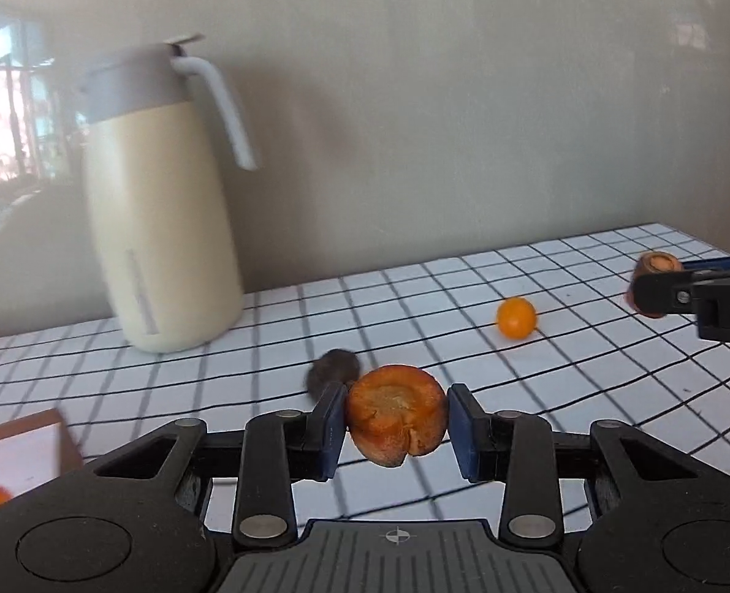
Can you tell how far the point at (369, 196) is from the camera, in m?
Depth: 0.518 meters.
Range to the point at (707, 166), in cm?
59.2 centimeters or so.
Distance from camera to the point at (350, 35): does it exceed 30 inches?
No.
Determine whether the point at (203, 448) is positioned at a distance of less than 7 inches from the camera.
Yes.
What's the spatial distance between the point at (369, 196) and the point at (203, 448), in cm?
45.4 centimeters
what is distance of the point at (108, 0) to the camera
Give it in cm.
37.1 centimeters, roughly.
